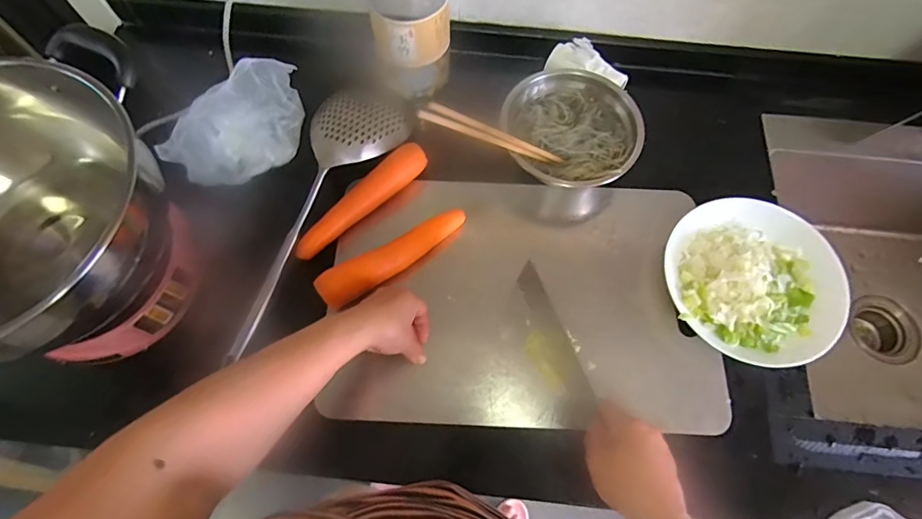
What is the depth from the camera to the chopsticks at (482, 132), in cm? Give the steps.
Opposite edges: (421, 109), (563, 161)
True size across the view ≈ 17.6 cm
Size in the image = √((563 - 421)² + (161 - 109)²) = 151 px
Focal length ≈ 460 px
Depth = focal length × true size / size in the image = 460 × 17.6 / 151 = 53.6 cm
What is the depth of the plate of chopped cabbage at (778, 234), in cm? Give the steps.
Opposite edges: (665, 279), (848, 279)
True size across the view ≈ 21.1 cm
Size in the image = 848 - 665 = 183 px
Depth = focal length × true size / size in the image = 460 × 21.1 / 183 = 53.0 cm
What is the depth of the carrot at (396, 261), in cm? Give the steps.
Opposite edges: (320, 297), (465, 214)
True size across the view ≈ 19.3 cm
Size in the image = √((465 - 320)² + (297 - 214)²) = 167 px
Depth = focal length × true size / size in the image = 460 × 19.3 / 167 = 53.2 cm
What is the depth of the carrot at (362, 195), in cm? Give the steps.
Opposite edges: (296, 257), (422, 149)
True size across the view ≈ 20.3 cm
Size in the image = √((422 - 296)² + (257 - 149)²) = 166 px
Depth = focal length × true size / size in the image = 460 × 20.3 / 166 = 56.3 cm
